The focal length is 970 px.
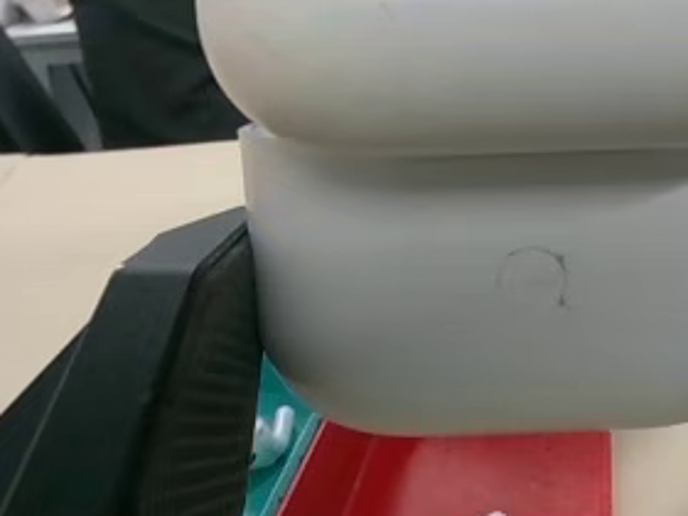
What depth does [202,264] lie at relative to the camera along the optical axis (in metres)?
0.084

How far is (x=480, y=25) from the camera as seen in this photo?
0.072 metres

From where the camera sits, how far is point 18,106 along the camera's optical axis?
1.032 meters

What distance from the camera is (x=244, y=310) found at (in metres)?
0.091

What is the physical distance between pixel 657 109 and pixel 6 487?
2.09 inches

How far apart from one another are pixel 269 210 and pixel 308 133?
0.012 meters

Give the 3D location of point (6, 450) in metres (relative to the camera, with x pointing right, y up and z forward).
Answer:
(-0.022, -0.013, 0.068)

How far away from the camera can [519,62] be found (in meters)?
0.072

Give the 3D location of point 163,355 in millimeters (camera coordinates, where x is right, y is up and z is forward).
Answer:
(-13, -7, 72)

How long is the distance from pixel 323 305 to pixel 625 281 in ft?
0.088

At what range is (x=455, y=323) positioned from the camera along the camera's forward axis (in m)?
0.086

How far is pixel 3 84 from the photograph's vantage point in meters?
1.026

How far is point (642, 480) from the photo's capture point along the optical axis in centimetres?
29.4

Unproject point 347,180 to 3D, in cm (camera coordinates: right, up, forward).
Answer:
(0.0, 0.7, 8.4)

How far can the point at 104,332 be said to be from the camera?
0.247ft

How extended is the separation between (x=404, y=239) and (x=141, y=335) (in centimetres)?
2.3
